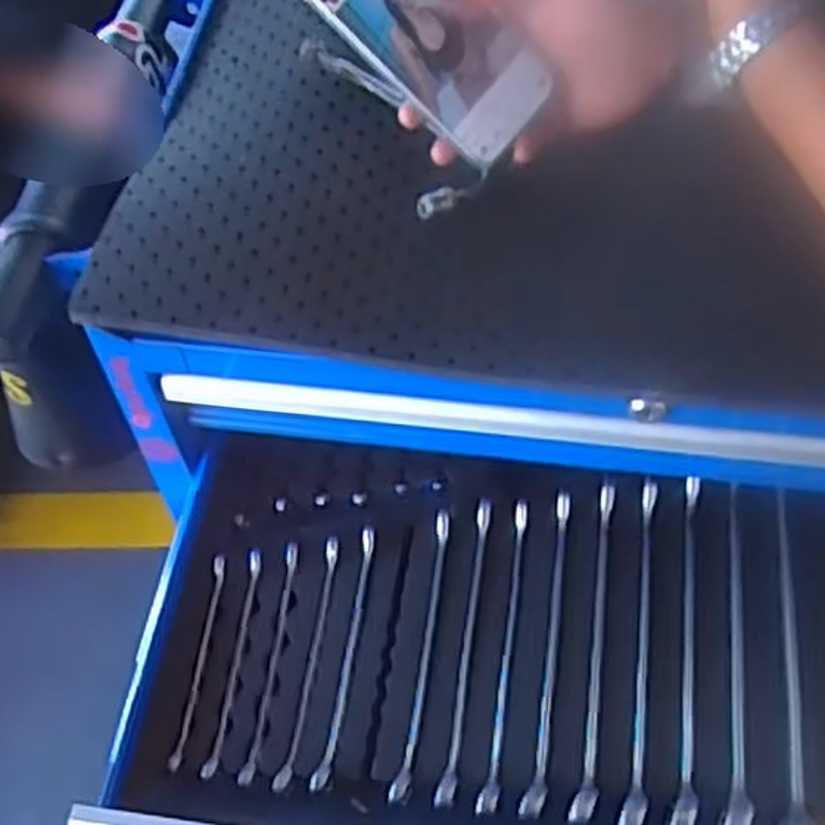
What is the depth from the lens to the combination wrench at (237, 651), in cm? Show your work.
Edge pixels: (260, 551), (209, 778)
Real span across the view ≈ 15.1 cm
Apparent span = √((260 - 209)² + (778 - 551)²) = 233 px
Focal length ≈ 1000 px
Depth = focal length × real span / apparent span = 1000 × 15.1 / 233 = 64.8 cm
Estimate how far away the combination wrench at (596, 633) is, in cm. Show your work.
Edge pixels: (614, 485), (581, 824)
Real span across the view ≈ 21.9 cm
Apparent span = √((614 - 581)² + (824 - 485)²) = 341 px
Depth = focal length × real span / apparent span = 1000 × 21.9 / 341 = 64.2 cm
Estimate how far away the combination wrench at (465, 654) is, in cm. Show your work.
Edge pixels: (488, 499), (444, 808)
Real span across the view ≈ 20.3 cm
Apparent span = √((488 - 444)² + (808 - 499)²) = 312 px
Depth = focal length × real span / apparent span = 1000 × 20.3 / 312 = 65.1 cm
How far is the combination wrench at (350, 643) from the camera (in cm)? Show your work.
Edge pixels: (374, 529), (318, 792)
Real span across the view ≈ 17.4 cm
Apparent span = √((374 - 318)² + (792 - 529)²) = 269 px
Depth = focal length × real span / apparent span = 1000 × 17.4 / 269 = 64.7 cm
